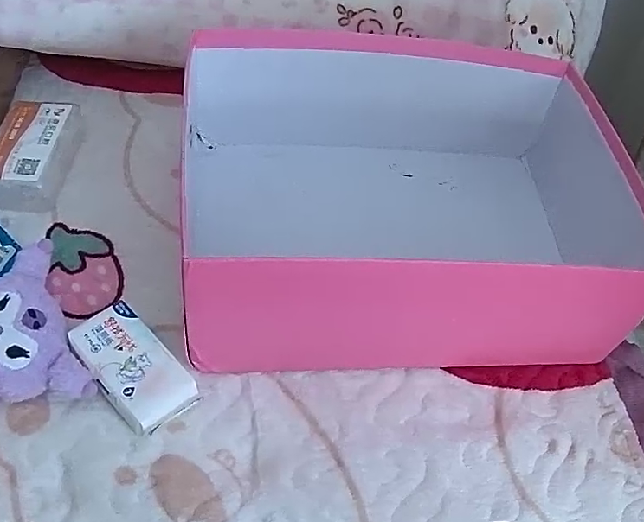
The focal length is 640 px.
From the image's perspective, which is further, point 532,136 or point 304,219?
point 532,136

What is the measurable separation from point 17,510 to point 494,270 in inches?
11.13

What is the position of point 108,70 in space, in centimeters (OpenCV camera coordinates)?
(-18.0, -17.3, 52.8)

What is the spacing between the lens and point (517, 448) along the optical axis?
14.65 inches

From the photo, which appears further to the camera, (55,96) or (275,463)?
(55,96)

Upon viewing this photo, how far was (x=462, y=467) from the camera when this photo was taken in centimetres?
35.9

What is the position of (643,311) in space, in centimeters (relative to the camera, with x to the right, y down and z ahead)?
(20.3, 2.4, 37.1)

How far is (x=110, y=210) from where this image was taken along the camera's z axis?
441mm

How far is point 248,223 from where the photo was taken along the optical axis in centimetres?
45.3

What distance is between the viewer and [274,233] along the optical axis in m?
0.450

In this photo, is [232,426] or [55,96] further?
[55,96]

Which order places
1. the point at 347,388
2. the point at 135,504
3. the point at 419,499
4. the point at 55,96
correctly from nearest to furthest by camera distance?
the point at 135,504
the point at 419,499
the point at 347,388
the point at 55,96

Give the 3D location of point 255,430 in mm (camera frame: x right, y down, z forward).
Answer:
(-37, 96, 356)

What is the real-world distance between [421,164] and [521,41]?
0.173 m

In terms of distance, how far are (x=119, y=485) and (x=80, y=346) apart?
0.276ft

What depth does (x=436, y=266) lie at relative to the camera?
31.3cm

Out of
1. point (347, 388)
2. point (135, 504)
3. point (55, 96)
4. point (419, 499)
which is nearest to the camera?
point (135, 504)

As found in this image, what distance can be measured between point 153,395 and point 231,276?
0.300ft

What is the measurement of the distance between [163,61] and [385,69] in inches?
7.40

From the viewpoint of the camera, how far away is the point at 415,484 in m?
0.348

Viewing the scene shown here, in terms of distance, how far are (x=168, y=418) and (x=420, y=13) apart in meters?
0.397

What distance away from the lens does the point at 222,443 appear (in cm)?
34.8

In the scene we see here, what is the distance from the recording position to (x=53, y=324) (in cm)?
35.0
